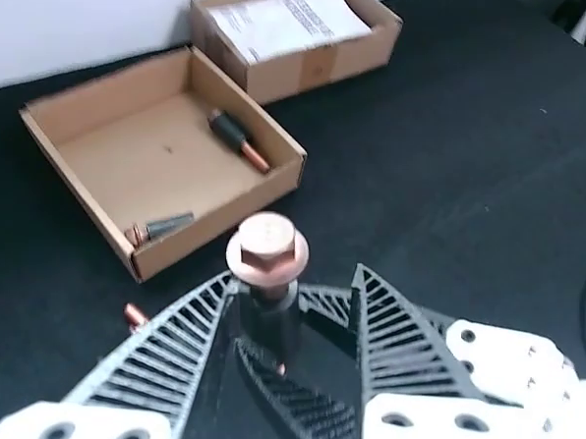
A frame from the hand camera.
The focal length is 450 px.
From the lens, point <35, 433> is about 65 mm away.
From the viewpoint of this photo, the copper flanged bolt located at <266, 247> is 105 mm away.
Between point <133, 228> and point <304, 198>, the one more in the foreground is point <133, 228>.
